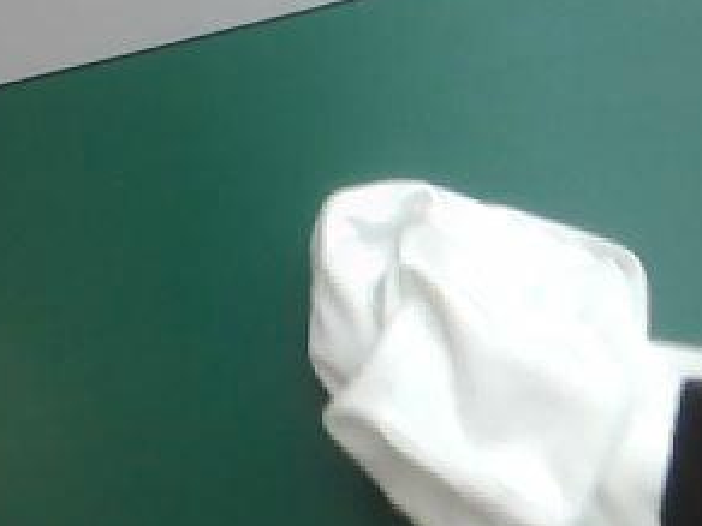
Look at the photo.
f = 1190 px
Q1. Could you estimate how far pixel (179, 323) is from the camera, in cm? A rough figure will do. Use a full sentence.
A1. The distance from the camera to pixel (179, 323) is 41 cm.

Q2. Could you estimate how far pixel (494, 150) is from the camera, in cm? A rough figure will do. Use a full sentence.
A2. The distance from the camera to pixel (494, 150) is 42 cm.

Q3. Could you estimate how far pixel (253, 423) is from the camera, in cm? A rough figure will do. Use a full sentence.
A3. The distance from the camera to pixel (253, 423) is 39 cm.

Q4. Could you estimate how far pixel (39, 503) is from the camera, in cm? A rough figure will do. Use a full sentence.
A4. The distance from the camera to pixel (39, 503) is 39 cm.

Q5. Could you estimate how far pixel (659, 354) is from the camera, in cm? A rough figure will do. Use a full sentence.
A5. The distance from the camera to pixel (659, 354) is 37 cm.

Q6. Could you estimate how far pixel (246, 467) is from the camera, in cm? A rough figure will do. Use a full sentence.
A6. The distance from the camera to pixel (246, 467) is 38 cm.

